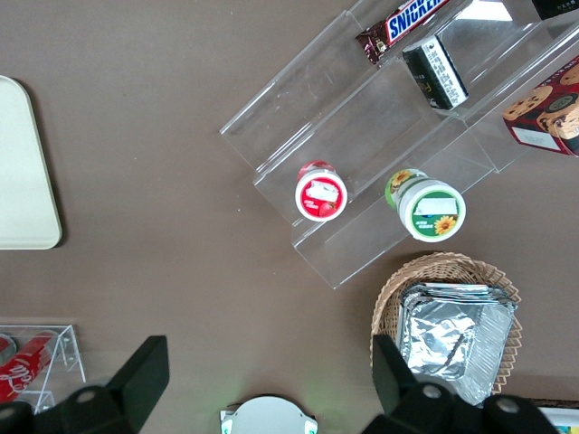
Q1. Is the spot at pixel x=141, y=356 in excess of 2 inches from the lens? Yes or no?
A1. Yes.

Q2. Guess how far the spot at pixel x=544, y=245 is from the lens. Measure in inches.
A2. Close to 22.3 inches.

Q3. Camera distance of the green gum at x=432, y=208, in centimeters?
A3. Roughly 30.5 centimeters.

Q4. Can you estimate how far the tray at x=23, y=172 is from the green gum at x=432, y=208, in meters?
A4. Looks like 0.593 meters.

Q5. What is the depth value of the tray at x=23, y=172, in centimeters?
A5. Depth: 53.6 centimeters.

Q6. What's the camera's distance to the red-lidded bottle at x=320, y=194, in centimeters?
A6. Roughly 36.7 centimeters.

